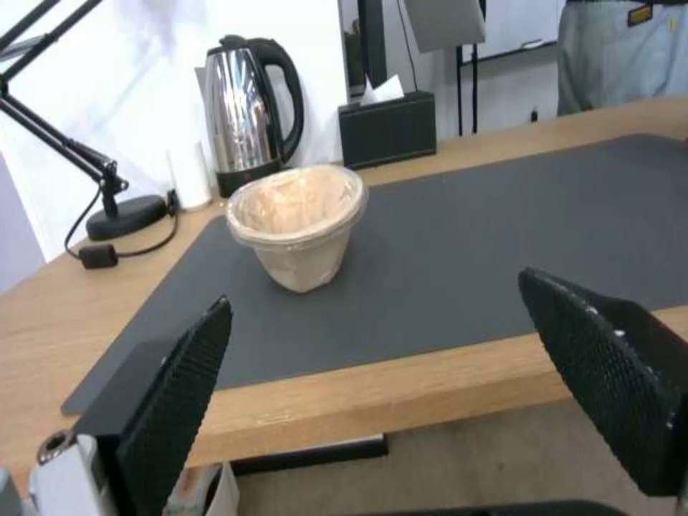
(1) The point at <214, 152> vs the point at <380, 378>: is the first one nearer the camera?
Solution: No
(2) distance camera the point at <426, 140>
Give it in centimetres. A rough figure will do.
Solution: Approx. 73 cm
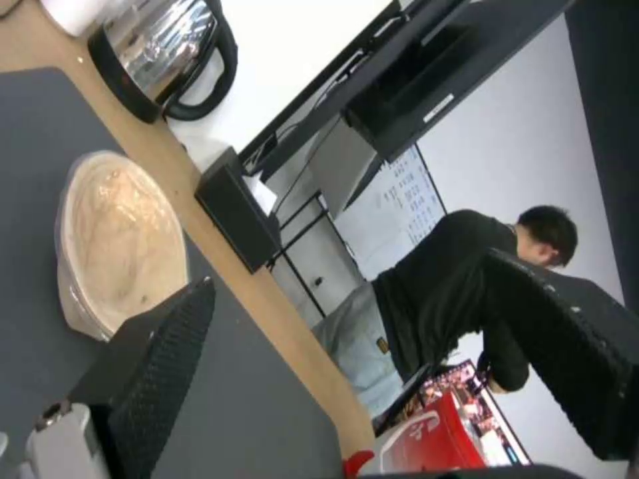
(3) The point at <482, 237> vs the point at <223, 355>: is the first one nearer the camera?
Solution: No
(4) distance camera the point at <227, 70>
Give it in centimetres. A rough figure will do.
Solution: Approx. 68 cm
